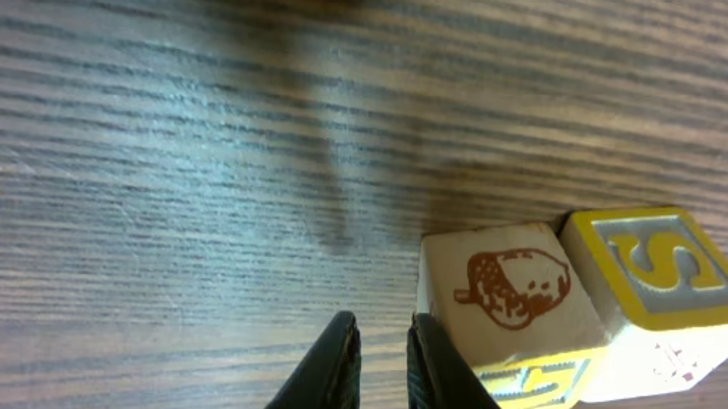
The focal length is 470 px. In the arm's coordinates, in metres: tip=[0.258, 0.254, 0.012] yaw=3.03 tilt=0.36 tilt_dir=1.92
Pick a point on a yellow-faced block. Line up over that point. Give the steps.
Yellow-faced block: at (682, 313)
Going straight down, the gripper lands at: (368, 266)
Gap right in the picture: about 0.056 m
Gap up in the picture: about 0.011 m (measured in the arm's xy plane; from this camera angle, the point appears below the landing spot)
Picture right, in the arm's axes = (cos(yaw), sin(yaw)) = (cos(3.03), sin(3.03)) = (-0.994, 0.111)
Picture up, in the arm's axes = (-sin(yaw), cos(yaw)) = (-0.111, -0.994)
Move = gap right * picture right + gap up * picture up = 0.056 * (-0.994, 0.111) + 0.011 * (-0.111, -0.994) = (-0.057, -0.005) m
Target = tip + move = (0.258, 0.254) + (-0.057, -0.005) = (0.201, 0.249) m
Length of the move = sqrt((-0.057)^2 + (-0.005)^2) = 0.057 m
Already lined up (within 0.02 m)? 0.057 >= 0.02, so no
